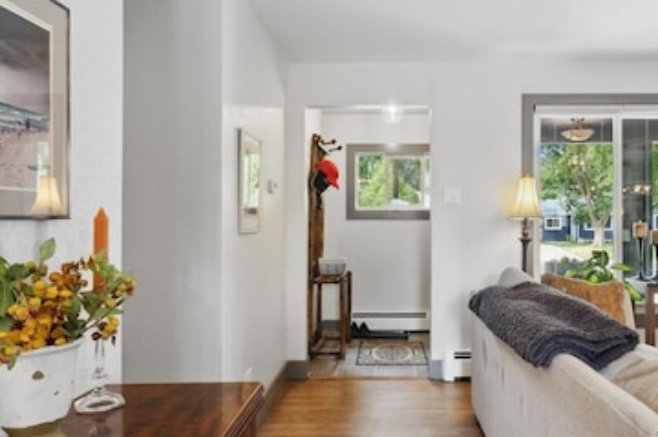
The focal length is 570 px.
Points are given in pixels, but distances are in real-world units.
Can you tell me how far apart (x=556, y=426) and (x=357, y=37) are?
9.86 ft

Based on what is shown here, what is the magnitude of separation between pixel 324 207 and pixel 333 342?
1347 mm

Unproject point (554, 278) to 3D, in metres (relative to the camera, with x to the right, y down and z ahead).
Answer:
(1.54, 0.41, 3.73)

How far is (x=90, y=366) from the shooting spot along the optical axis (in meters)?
1.52

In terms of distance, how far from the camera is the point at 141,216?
2.88 m

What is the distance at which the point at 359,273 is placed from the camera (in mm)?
5981

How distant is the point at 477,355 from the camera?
321 centimetres

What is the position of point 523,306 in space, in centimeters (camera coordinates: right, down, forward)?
(84, 38, 236)

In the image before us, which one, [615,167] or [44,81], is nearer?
[44,81]

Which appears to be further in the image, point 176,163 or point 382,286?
point 382,286

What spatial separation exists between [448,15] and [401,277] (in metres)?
3.14

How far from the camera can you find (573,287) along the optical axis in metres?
3.54

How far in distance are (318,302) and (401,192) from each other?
59.9 inches

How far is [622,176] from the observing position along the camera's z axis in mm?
4540

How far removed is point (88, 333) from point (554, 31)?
136 inches

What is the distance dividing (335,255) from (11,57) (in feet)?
16.2

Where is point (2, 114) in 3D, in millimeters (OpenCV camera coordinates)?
(-645, -208, 1195)

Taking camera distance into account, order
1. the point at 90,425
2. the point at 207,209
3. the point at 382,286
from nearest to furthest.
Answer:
the point at 90,425 < the point at 207,209 < the point at 382,286

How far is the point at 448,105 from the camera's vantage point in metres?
4.48

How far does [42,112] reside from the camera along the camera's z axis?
4.33ft

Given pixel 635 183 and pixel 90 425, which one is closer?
pixel 90 425

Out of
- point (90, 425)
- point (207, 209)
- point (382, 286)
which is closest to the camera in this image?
point (90, 425)

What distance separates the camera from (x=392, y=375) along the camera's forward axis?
14.3 feet
